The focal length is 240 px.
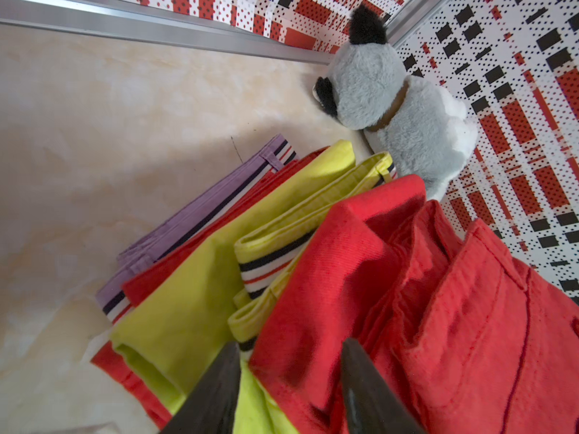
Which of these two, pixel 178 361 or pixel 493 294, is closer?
pixel 178 361

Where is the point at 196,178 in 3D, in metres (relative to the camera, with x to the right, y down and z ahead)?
(-0.081, -0.032, 0.212)

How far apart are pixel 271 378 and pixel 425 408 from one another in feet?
0.224

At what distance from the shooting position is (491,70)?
0.414 metres

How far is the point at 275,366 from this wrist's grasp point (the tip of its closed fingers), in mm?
10

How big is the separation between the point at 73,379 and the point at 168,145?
0.160 metres

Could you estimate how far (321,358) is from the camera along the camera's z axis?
10.6 cm

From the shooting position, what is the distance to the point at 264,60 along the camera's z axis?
0.318 metres

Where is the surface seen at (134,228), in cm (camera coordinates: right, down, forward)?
(-11.1, 0.8, 17.3)

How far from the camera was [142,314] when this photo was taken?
103 mm

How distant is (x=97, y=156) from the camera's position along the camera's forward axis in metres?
0.173

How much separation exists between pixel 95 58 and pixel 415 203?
288 mm

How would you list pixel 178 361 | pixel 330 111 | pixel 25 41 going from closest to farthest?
pixel 178 361
pixel 25 41
pixel 330 111

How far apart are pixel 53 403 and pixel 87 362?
0.065 ft

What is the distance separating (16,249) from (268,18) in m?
0.379

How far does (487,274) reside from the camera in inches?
6.30

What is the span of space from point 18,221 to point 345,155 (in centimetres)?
23.5

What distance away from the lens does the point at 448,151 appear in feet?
1.077

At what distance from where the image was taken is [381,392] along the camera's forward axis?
0.069 metres

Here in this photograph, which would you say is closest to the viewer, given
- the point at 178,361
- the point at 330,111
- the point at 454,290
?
the point at 178,361

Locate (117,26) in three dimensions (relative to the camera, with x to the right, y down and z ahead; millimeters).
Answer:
(-162, -169, 225)

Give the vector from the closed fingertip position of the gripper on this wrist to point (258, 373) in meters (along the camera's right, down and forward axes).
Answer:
(-0.012, 0.009, 0.003)

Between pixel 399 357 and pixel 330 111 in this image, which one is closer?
pixel 399 357

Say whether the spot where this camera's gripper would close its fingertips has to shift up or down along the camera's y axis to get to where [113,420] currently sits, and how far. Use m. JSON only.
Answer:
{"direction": "down", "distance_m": 0.059}

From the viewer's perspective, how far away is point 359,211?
6.35 inches

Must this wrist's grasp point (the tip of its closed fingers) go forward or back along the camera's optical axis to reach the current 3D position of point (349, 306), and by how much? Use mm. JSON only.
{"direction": "forward", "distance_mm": 28}

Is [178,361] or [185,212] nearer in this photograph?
[178,361]
